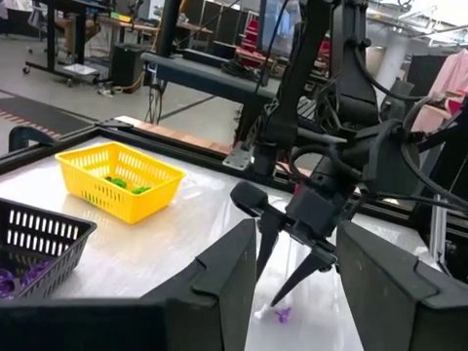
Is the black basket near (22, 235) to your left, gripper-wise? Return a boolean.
true

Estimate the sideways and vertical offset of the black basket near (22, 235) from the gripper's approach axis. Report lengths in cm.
27.6 cm to the left and 11.7 cm down

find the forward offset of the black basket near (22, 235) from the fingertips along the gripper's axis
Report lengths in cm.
around 19.8 cm

